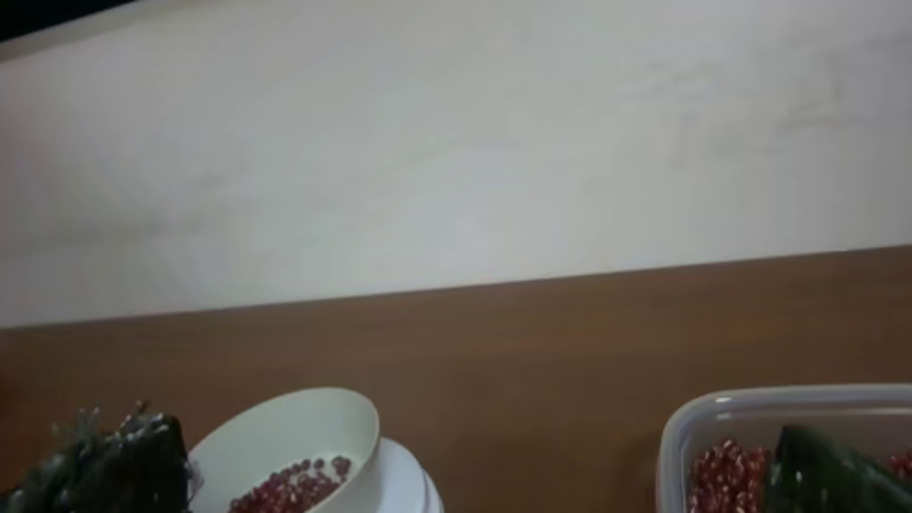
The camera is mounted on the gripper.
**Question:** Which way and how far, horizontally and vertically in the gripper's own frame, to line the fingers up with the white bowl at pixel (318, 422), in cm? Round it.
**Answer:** 11 centimeters left, 20 centimeters down.

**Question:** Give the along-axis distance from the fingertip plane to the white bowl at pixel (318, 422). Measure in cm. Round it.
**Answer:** 23 centimeters.

